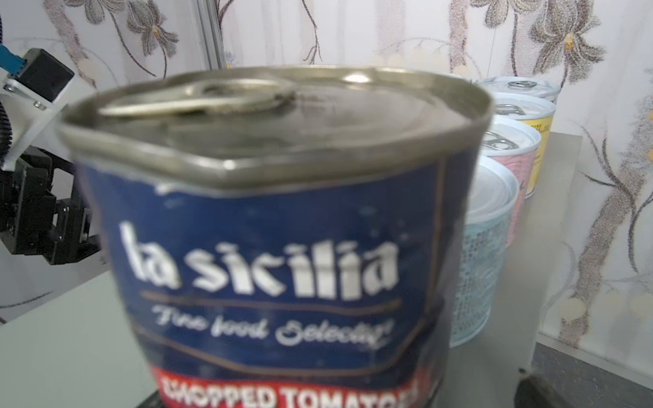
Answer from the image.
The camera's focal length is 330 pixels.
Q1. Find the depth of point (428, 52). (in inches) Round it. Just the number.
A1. 21

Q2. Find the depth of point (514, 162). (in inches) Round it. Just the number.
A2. 6

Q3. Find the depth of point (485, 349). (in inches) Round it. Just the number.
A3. 5

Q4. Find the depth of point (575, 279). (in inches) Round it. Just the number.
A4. 20

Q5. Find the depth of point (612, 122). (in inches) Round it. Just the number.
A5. 17

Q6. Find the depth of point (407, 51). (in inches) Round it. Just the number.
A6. 22

